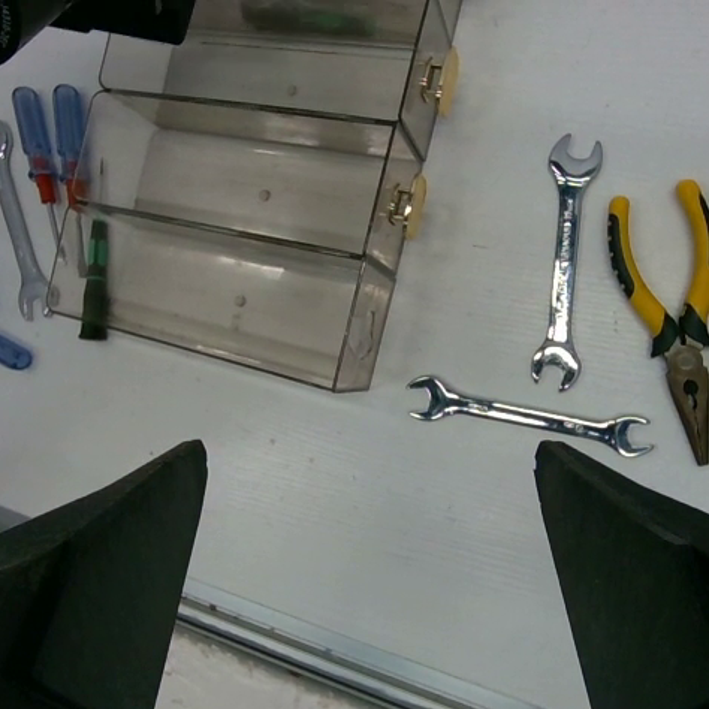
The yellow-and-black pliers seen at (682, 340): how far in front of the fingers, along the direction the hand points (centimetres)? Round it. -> 15
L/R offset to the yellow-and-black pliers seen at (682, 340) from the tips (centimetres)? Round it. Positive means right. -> 18
